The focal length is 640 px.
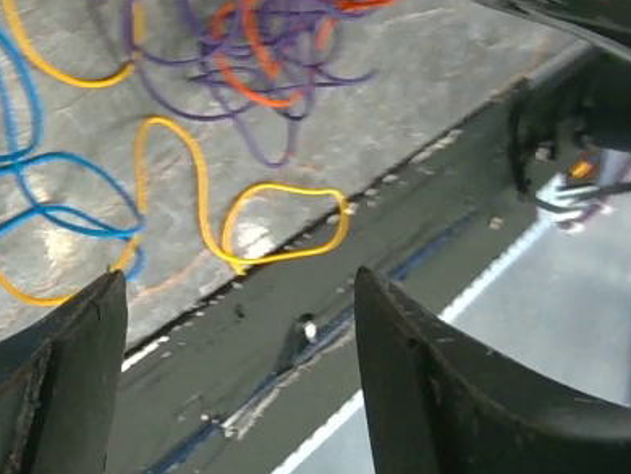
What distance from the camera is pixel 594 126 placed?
1.478 feet

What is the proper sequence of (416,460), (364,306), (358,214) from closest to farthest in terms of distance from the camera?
(416,460) → (364,306) → (358,214)

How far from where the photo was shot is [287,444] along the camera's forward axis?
1.091ft

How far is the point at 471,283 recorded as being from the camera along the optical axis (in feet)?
1.406

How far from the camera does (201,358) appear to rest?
0.898 ft

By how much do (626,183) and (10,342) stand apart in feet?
1.851

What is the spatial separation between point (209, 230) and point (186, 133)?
0.140 feet

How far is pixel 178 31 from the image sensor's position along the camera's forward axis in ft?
0.714

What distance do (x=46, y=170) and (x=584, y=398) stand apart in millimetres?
172

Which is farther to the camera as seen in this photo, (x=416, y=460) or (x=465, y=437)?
(x=416, y=460)

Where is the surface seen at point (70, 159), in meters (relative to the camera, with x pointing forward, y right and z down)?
(0.201, -0.081, -0.026)

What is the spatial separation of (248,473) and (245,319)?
3.37 inches

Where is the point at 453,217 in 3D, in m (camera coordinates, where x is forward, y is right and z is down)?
(0.390, 0.082, -0.012)

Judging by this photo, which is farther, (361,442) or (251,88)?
(361,442)

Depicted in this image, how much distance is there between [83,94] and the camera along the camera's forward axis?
19.9cm

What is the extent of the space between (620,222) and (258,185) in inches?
17.83

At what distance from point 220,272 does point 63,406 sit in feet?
0.573

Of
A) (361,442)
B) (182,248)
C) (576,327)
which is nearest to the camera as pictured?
(182,248)

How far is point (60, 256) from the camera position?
21.1cm

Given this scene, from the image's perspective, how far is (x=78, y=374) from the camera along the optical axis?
101 mm

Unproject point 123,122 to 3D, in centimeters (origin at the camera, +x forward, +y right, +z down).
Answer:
(21.3, -6.7, -4.0)

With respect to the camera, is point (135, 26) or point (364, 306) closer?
point (364, 306)

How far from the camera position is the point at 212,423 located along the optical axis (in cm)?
28.9
